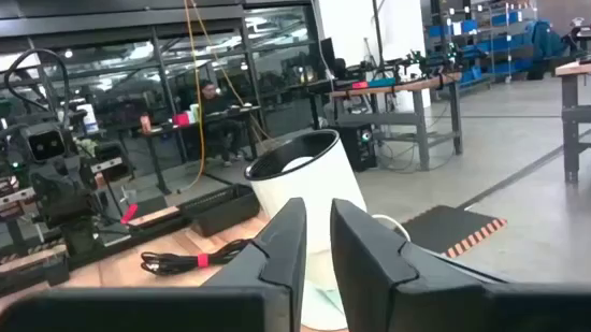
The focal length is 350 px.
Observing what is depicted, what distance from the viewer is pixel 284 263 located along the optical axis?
6.6 centimetres

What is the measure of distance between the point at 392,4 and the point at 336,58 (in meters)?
0.896

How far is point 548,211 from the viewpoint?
2228mm

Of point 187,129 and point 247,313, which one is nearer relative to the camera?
point 247,313

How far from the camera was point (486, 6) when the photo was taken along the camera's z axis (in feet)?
16.239

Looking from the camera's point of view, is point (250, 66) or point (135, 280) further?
point (250, 66)

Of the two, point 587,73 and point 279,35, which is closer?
point 587,73

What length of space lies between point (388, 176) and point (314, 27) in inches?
112.66

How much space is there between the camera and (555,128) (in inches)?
148.96

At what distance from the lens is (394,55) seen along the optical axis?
13.290 feet

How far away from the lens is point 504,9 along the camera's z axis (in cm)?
485.5

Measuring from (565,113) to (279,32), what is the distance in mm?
3660

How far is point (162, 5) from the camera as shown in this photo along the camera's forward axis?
4344mm

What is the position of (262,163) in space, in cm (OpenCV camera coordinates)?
(-3.7, -0.3, 40.0)

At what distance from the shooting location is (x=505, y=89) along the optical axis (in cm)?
526.4

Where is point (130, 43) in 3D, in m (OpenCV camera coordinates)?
(-2.051, -1.525, 4.265)

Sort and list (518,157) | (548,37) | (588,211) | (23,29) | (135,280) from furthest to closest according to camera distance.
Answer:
(548,37), (23,29), (518,157), (588,211), (135,280)

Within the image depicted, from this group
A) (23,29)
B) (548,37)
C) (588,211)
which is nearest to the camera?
(588,211)

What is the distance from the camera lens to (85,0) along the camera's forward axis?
3.992m

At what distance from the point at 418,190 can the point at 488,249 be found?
39.27 inches

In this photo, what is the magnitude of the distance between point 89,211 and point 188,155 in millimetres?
3853

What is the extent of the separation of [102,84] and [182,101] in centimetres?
95.3

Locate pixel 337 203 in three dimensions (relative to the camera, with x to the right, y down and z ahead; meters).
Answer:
(0.012, 0.011, 0.103)
